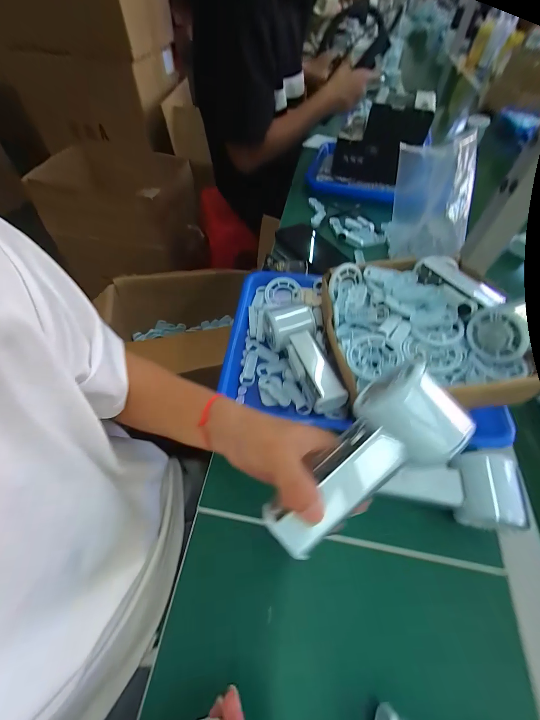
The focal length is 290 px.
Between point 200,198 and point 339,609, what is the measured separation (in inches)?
48.64

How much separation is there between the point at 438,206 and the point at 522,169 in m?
0.13

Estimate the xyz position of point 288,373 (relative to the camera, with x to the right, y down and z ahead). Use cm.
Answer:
(2.4, 1.8, 37.0)

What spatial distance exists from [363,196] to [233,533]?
65.9cm

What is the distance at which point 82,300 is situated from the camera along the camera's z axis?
0.24 meters

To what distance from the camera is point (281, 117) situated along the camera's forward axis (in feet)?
2.05

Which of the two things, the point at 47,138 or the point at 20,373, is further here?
the point at 47,138

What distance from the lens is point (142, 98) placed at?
0.96m

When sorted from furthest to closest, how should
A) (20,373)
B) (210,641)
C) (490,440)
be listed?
(490,440)
(210,641)
(20,373)

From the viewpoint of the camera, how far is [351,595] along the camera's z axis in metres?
0.27

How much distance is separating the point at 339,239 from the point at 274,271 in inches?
6.77

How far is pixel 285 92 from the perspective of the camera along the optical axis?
605 millimetres

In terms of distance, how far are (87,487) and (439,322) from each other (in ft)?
1.23

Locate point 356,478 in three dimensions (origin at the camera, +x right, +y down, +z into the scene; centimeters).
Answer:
(5.9, 8.1, 19.8)

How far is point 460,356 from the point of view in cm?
30.8

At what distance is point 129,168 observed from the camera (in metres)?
1.25

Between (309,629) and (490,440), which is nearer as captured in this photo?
(309,629)

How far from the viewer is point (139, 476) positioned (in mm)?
288

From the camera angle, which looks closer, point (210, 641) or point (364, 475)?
point (364, 475)

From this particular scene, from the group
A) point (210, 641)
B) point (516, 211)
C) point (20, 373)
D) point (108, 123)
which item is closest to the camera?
point (20, 373)

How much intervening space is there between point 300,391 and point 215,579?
211 mm

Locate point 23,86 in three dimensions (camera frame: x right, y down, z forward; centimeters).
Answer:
(-89.6, -99.5, 105.5)

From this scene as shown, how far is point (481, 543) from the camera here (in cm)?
27.6
